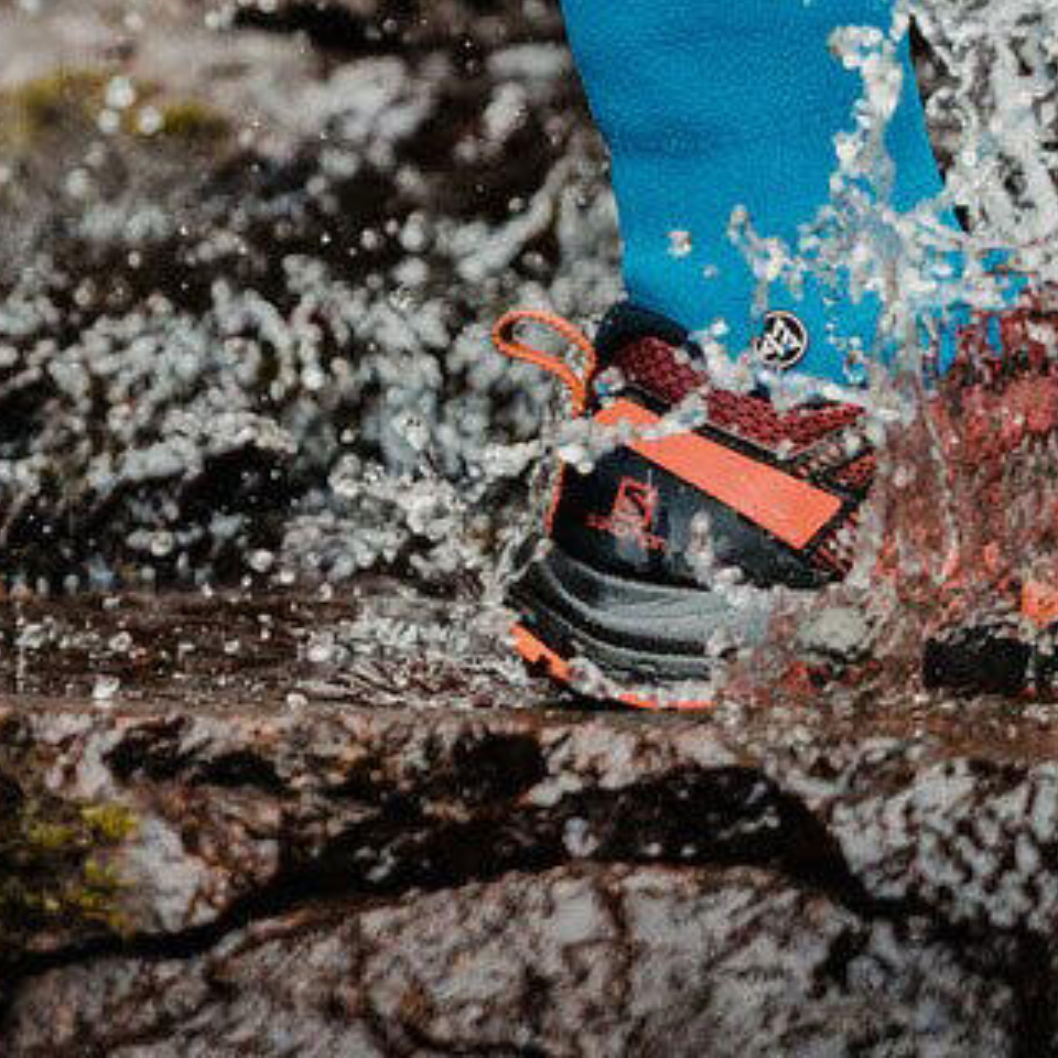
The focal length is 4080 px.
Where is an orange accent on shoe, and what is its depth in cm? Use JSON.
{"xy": [732, 477], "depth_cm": 114.5}
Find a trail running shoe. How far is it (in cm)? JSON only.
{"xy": [676, 514], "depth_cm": 114.5}
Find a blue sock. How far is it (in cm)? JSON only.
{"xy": [725, 14], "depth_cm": 112.5}
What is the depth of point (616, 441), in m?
1.157
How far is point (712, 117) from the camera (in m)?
1.134
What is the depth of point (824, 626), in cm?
114.0
